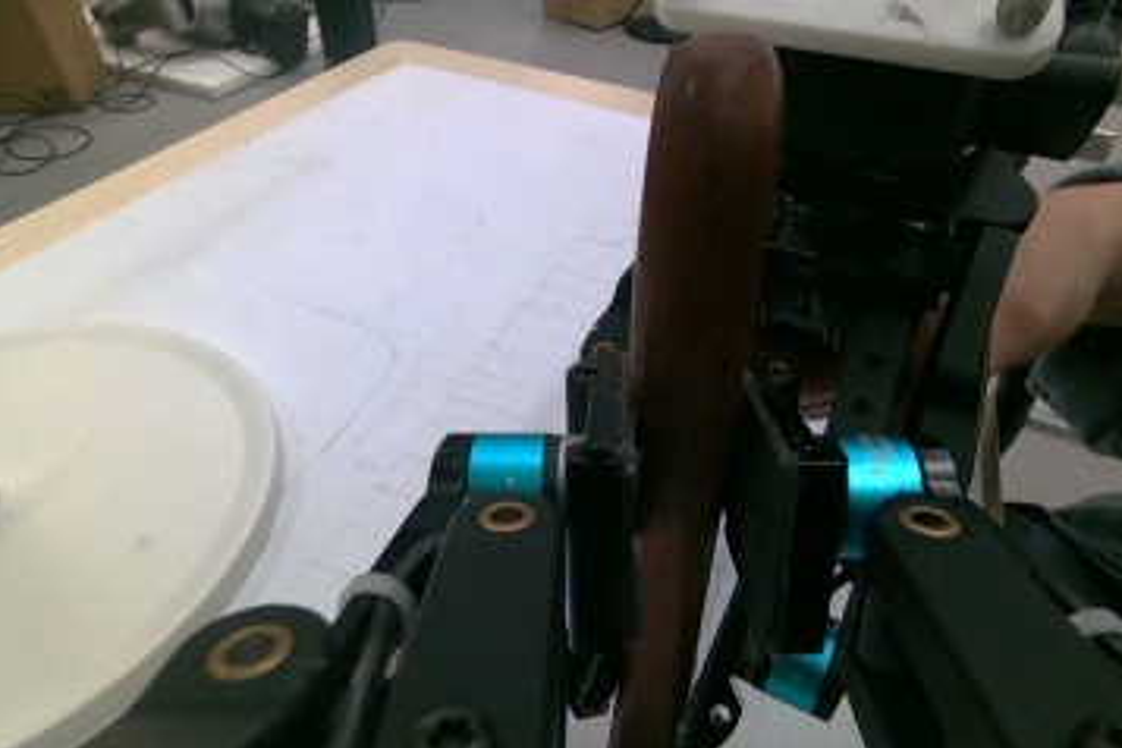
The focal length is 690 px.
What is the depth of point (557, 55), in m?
2.287
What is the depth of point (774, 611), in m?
0.079
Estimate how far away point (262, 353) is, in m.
0.331
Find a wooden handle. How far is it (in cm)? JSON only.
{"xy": [715, 149], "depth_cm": 6.9}
